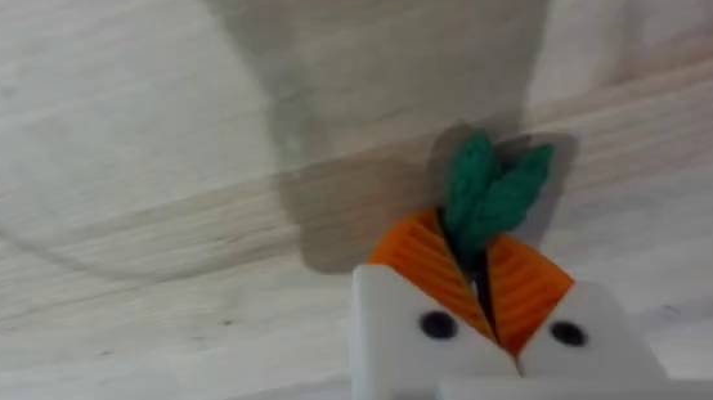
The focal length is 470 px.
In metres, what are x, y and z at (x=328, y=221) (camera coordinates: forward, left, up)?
(0.195, 0.012, -0.009)

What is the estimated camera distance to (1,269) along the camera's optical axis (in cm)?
19.6

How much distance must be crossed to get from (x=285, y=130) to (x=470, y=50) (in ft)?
0.225

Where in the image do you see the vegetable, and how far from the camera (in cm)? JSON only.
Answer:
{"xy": [493, 188], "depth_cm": 18.7}

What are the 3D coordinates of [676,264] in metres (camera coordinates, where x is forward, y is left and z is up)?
(0.229, -0.152, -0.031)

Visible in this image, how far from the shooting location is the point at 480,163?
0.610ft

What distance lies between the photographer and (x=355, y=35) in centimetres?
15.1

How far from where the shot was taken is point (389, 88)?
0.533ft

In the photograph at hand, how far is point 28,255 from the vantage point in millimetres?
192

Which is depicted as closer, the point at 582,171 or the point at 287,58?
the point at 287,58

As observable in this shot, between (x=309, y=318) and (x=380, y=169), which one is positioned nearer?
(x=380, y=169)

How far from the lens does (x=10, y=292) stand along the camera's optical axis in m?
0.204

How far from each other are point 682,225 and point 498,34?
0.432 feet

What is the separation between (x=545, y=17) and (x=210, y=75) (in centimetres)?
10.9

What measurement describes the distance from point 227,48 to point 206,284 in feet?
0.361

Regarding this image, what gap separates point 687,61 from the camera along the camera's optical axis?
0.546ft

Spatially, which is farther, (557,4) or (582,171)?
(582,171)

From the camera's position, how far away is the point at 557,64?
16.3 centimetres
